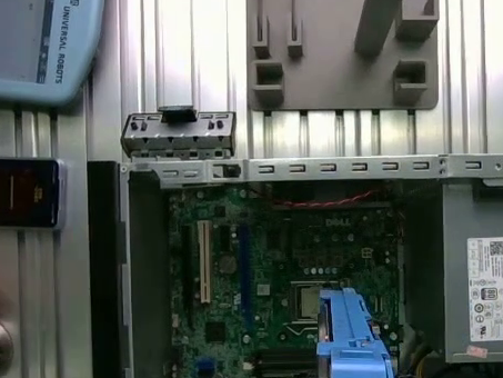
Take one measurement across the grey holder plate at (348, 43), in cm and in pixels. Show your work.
Real span ≈ 20.4 cm
Edge pixels: (248, 33), (435, 33)
Span in pixels = 435 - 248 = 187 px
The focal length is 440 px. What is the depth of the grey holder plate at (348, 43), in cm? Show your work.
Depth = focal length * real span / span in pixels = 440 * 20.4 / 187 = 48.0 cm
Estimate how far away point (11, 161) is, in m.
0.470
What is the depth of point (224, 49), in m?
0.483
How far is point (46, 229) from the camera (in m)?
0.474
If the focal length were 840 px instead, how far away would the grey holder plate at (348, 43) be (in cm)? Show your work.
Depth = focal length * real span / span in pixels = 840 * 20.4 / 187 = 91.6 cm
